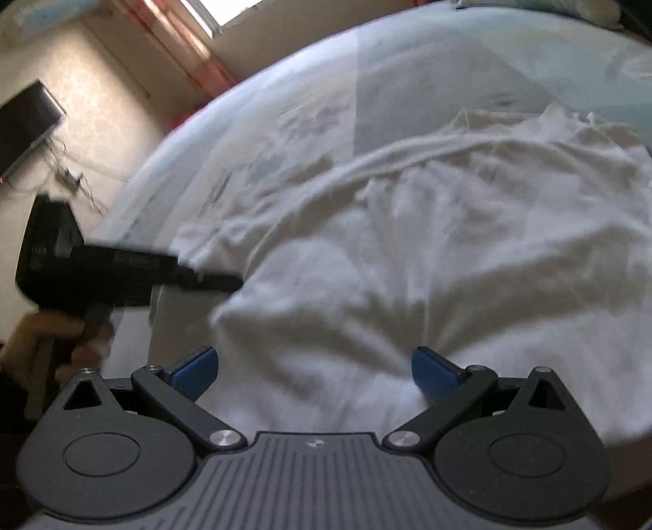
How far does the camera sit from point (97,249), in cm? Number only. 16.6
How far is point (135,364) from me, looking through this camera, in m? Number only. 0.287
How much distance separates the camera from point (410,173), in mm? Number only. 212
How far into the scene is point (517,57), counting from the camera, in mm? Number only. 279
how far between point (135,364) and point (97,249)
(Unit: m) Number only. 0.176
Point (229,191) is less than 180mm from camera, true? No.
